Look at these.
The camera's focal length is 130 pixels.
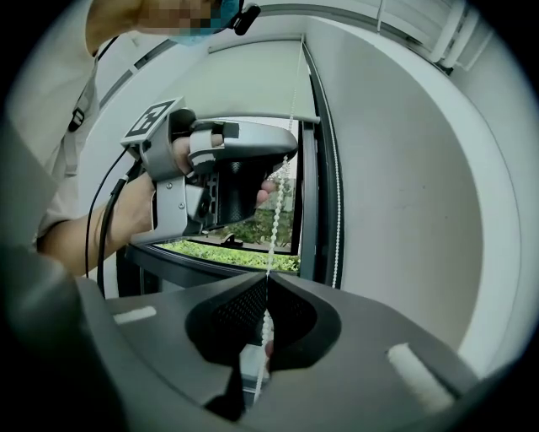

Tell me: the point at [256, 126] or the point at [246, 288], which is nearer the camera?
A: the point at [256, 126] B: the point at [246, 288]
B
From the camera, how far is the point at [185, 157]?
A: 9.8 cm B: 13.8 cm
A
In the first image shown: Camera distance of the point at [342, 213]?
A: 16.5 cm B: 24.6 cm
B
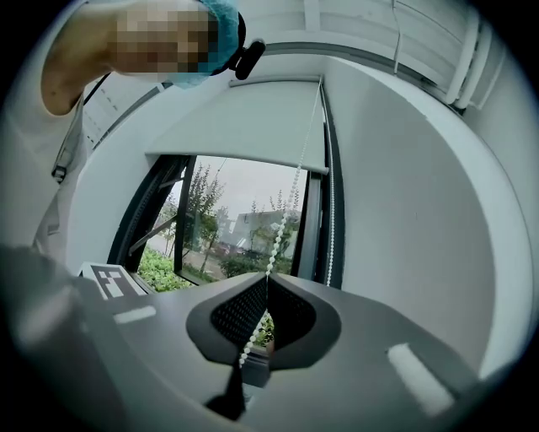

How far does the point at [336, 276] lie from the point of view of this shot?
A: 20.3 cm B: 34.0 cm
A
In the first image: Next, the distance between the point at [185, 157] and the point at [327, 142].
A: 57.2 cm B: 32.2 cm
B
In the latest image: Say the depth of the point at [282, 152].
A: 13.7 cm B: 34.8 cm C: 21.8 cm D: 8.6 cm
B
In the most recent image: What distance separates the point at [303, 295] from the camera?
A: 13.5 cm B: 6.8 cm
B
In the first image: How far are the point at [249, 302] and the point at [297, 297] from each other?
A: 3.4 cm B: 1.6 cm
A
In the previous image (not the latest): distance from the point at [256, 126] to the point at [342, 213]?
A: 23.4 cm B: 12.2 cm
A
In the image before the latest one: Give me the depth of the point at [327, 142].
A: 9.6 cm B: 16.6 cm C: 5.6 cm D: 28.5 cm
D
